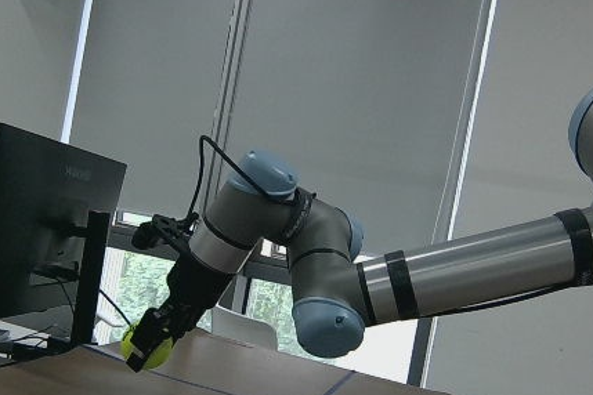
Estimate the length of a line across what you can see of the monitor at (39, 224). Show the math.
True size: about 31.1 cm
Edge pixels: (22, 313), (57, 141)
Size in the image = sqrt((57 - 22)^2 + (313 - 141)^2) = 176 px
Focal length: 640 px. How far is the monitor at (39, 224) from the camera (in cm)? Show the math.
Distance from the camera = focal length * true size / size in the image = 640 * 31.1 / 176 = 113.1 cm
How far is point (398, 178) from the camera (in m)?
2.450
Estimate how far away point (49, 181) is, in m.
1.130
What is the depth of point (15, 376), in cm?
87.0
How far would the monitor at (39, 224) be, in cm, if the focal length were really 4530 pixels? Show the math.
Distance from the camera = focal length * true size / size in the image = 4530 * 31.1 / 176 = 800.5 cm
